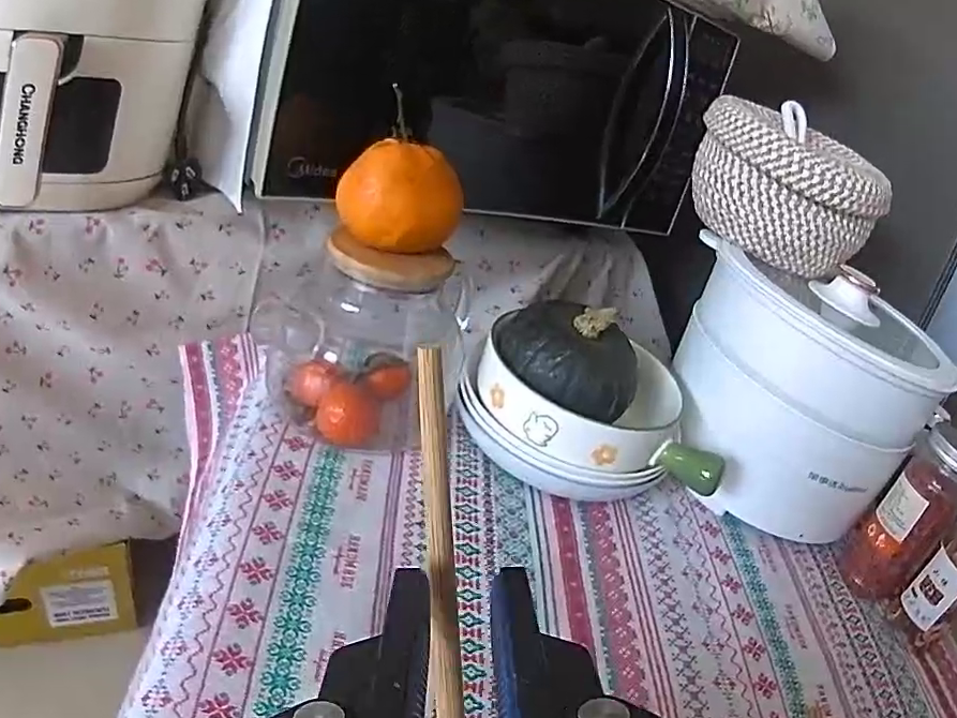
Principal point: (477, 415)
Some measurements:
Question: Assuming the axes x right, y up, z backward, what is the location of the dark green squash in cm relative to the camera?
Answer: (7.4, 4.5, -43.1)

